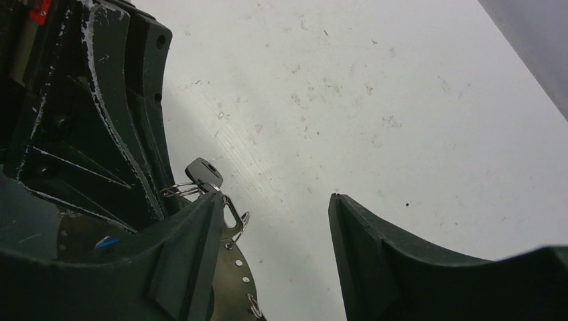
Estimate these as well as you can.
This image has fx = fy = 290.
Of the spot at <396, 232> and the spot at <520, 35>, the lower depth value goes to the spot at <396, 232>.
The z-distance from the camera to the spot at <102, 97> is 12.9cm.
The difference in camera distance, the spot at <478, 174> minus the spot at <134, 208>, is 36.7cm.
Between the spot at <145, 37> and the spot at <373, 30>, the nearer to the camera turns out to be the spot at <145, 37>.
The estimated distance from the spot at <520, 35> to the spot at <102, 97> is 78.7cm.
